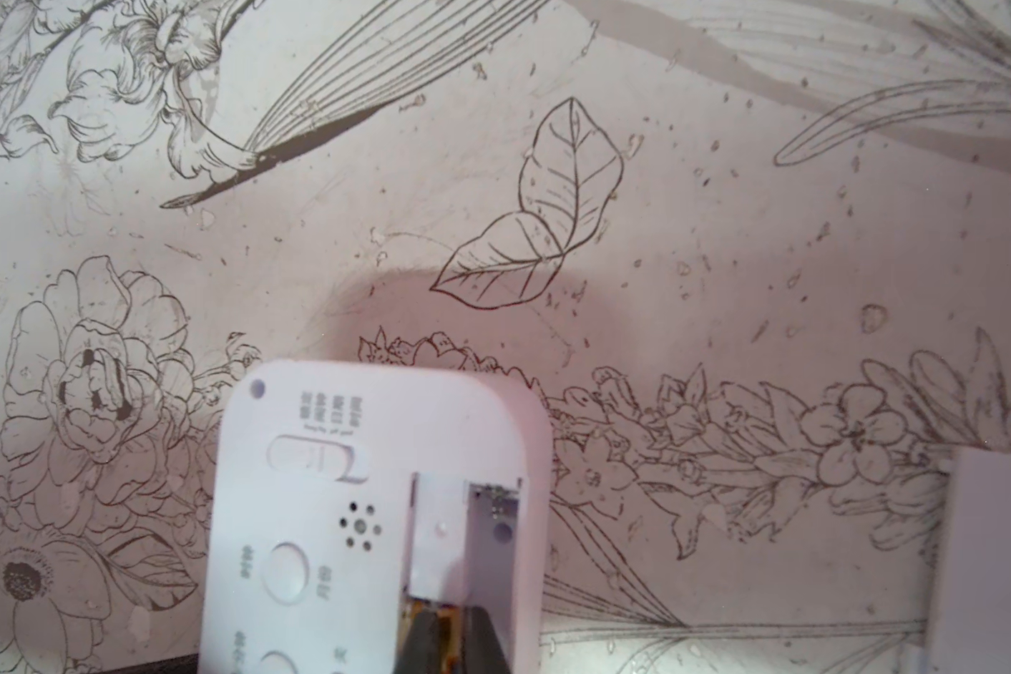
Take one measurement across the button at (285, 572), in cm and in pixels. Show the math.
Real size ≈ 1.1 cm
Opposite edges: (267, 554), (304, 590)
Size in pixels = √((304 − 267)² + (590 − 554)²) = 52 px
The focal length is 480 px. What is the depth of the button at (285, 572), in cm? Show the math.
Distance from the camera = focal length × real size / size in pixels = 480 × 1.1 / 52 = 10.2 cm
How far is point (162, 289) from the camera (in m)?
0.19
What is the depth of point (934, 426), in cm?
11.1
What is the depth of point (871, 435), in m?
0.12
